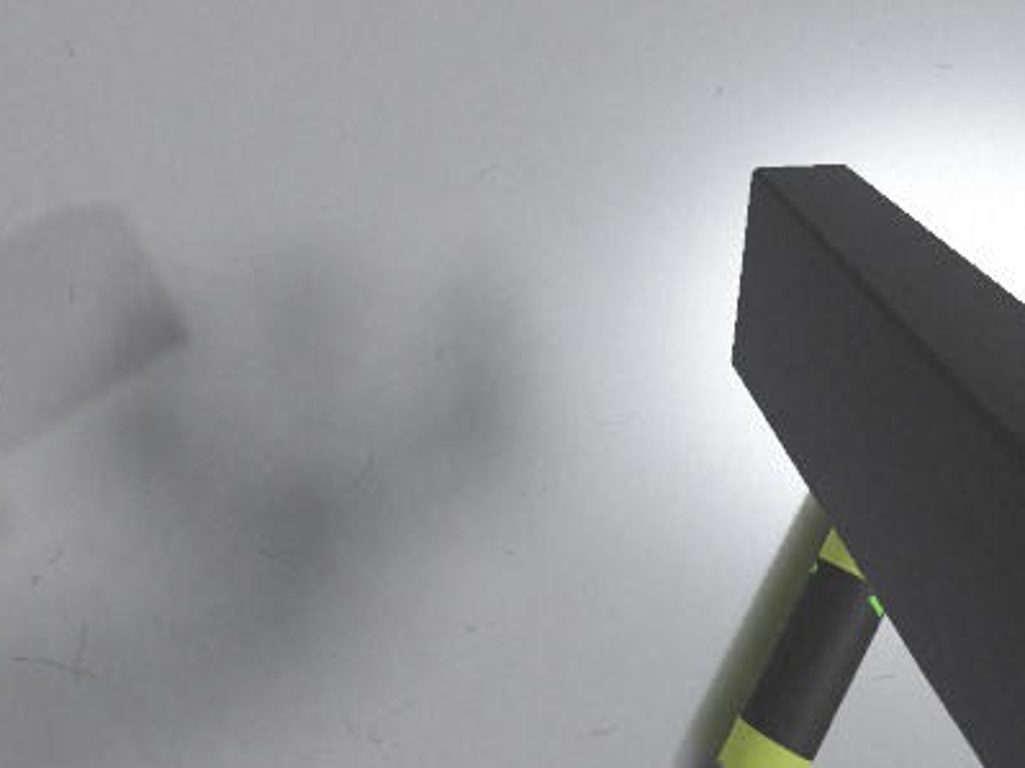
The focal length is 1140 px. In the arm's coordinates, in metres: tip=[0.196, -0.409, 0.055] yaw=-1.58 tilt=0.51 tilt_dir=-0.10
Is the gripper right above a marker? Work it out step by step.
Marker: pixel (795, 699)
Going straight down, the gripper lands at: (334, 304)
Gap right in the picture ≈ 0.070 m
Gap up in the picture ≈ -0.065 m
Picture right, in the arm's axes = (cos(yaw), sin(yaw)) = (cos(-1.58), sin(-1.58)) = (-0.009, -1.000)
Picture up, in the arm's axes = (-sin(yaw), cos(yaw)) = (1.000, -0.009)
Move = gap right · picture right + gap up · picture up = 0.070 · (-0.009, -1.000) + (-0.065) · (1.000, -0.009) = (-0.066, -0.069) m
Target = tip + move = (0.196, -0.409) + (-0.066, -0.069) = (0.130, -0.478) m
Length of the move = √((-0.066)² + (-0.069)²) = 0.095 m
Lined up (within 0.02 m)? 0.095 ≥ 0.02, so no
